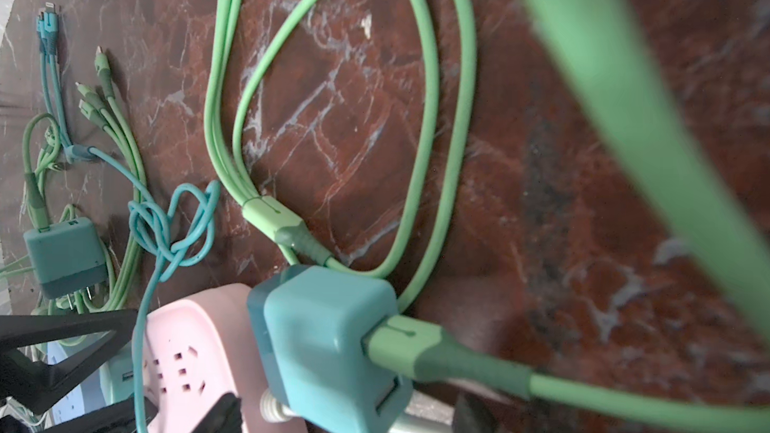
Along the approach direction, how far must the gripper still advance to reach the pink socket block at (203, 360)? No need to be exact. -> 0.04 meters
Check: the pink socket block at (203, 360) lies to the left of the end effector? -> yes
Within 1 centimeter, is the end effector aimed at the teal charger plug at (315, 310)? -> no
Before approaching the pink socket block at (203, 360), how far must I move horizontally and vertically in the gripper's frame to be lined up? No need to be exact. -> 0.05 meters to the left and 0.03 meters down
